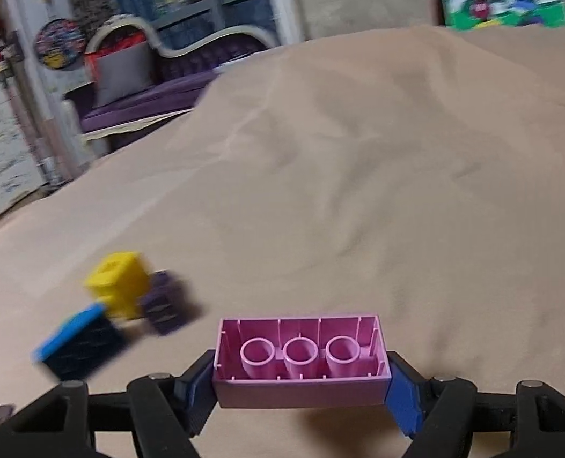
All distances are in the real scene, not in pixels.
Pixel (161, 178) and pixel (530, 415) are 548 mm apart.
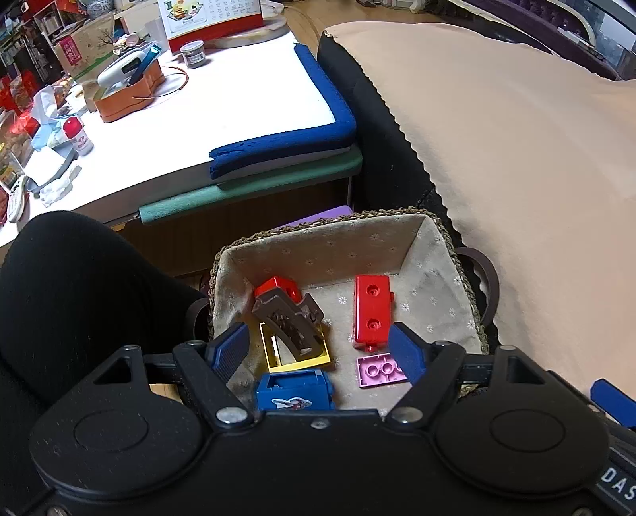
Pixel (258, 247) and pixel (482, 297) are 218 mm apart.
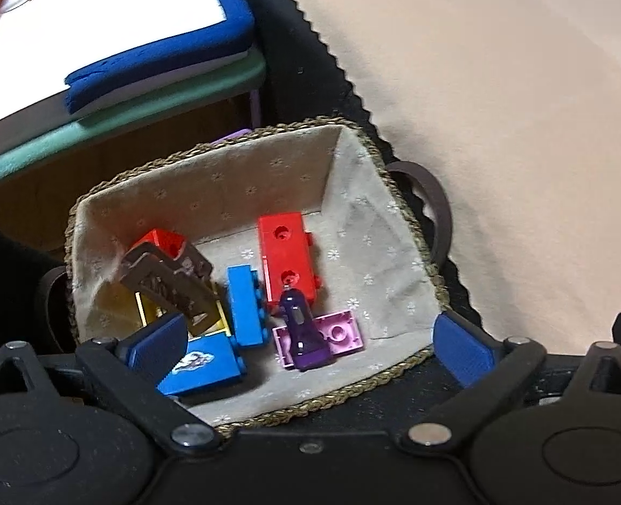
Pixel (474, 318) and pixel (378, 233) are 93 mm apart.
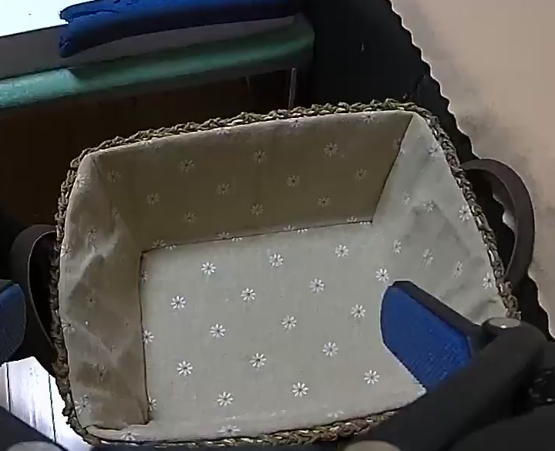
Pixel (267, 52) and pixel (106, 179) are 228 mm apart.
